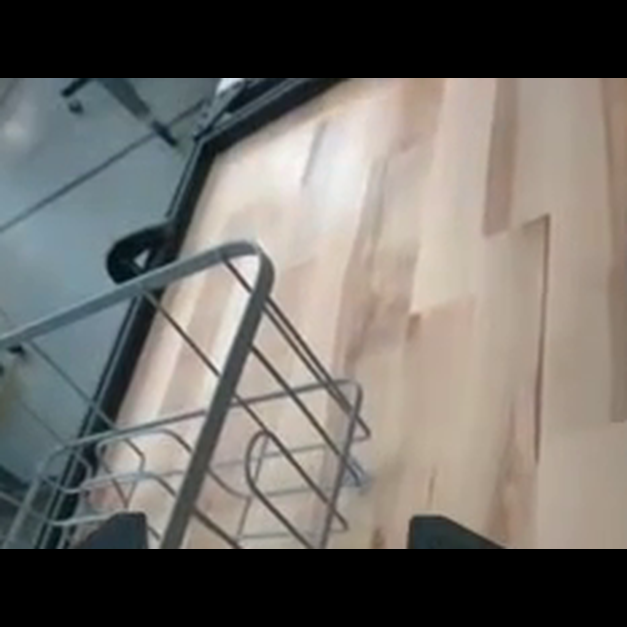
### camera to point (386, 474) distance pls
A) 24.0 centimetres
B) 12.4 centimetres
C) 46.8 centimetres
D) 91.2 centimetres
C

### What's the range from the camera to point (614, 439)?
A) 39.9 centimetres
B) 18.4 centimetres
A

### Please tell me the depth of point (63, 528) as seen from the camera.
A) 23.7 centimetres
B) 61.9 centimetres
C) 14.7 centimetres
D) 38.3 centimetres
B

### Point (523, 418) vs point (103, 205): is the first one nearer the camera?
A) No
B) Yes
B

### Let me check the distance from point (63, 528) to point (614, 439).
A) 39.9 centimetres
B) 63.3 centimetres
A

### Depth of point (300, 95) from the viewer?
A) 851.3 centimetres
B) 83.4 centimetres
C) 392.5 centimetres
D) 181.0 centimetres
B

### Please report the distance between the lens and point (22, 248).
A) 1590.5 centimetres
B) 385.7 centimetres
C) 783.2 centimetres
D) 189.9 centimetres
B

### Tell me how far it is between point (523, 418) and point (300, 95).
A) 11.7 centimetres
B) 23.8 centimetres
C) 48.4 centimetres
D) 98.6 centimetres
C

